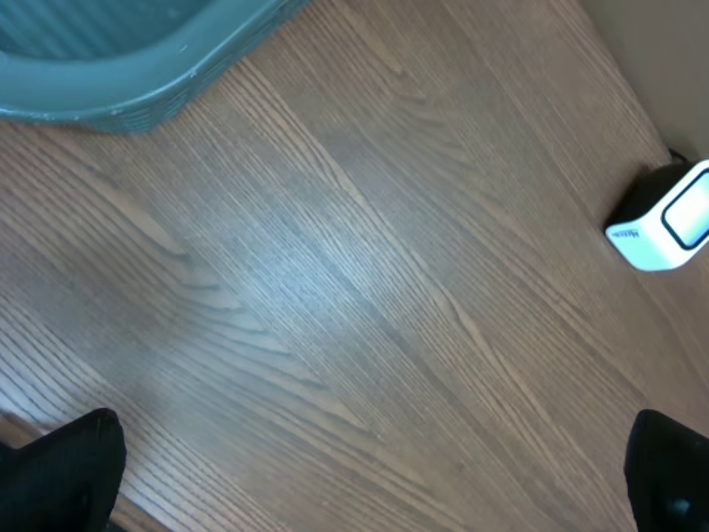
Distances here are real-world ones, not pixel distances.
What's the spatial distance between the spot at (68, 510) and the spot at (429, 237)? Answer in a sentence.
The distance from the spot at (68, 510) to the spot at (429, 237) is 451 mm.
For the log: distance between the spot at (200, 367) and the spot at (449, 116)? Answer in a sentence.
The actual distance between the spot at (200, 367) and the spot at (449, 116) is close to 358 mm.
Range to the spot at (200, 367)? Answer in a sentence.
The camera is separated from the spot at (200, 367) by 434 mm.
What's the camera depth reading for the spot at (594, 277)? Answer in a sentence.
The distance from the camera to the spot at (594, 277) is 593 mm.
